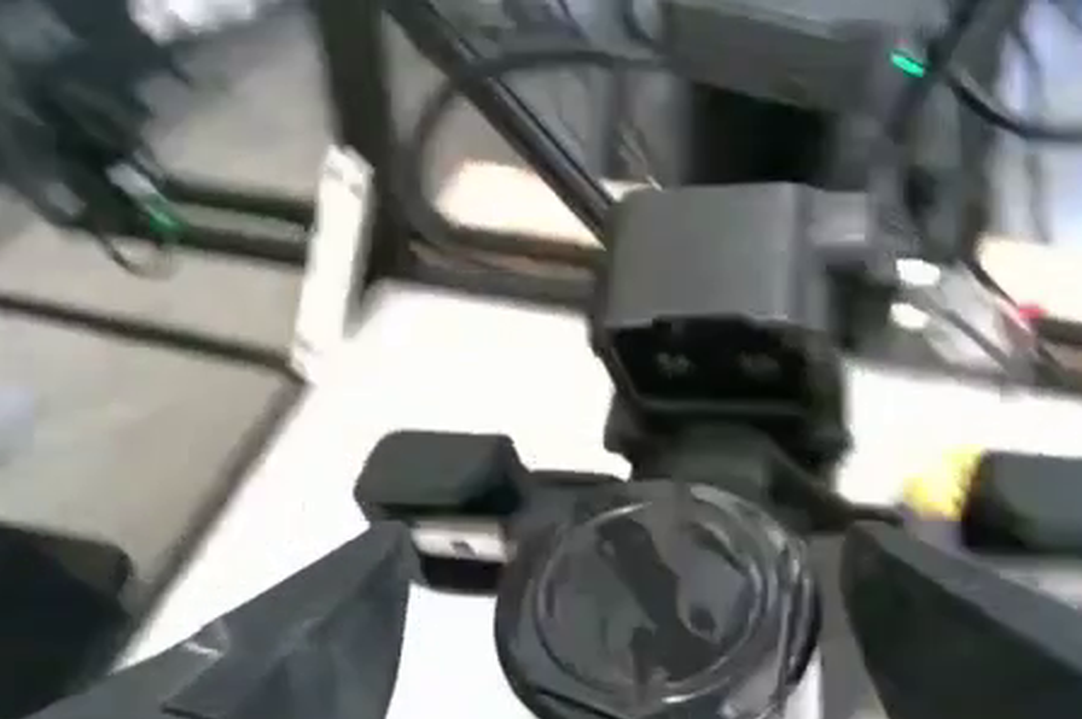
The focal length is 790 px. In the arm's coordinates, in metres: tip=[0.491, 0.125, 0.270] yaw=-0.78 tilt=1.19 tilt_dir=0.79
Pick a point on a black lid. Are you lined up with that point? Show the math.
Black lid: at (653, 604)
Spot straight below the gripper: (643, 611)
Gap right in the image ≈ 0.001 m
Gap up in the image ≈ 0.001 m
Image right, in the arm's axes = (cos(yaw), sin(yaw)) = (cos(-0.78), sin(-0.78)) = (0.711, -0.703)
Image up, in the arm's axes = (-sin(yaw), cos(yaw)) = (0.703, 0.711)
Move = gap right × image right + gap up × image up = 0.001 × (0.711, -0.703) + 0.001 × (0.703, 0.711) = (0.001, 0.000) m
New position = tip + move = (0.491, 0.125) + (0.001, 0.000) = (0.492, 0.125) m
Distance to move = √(0.001² + 0.000²) = 0.001 m
Lined up (within 0.02 m)? 0.001 < 0.02, so yes
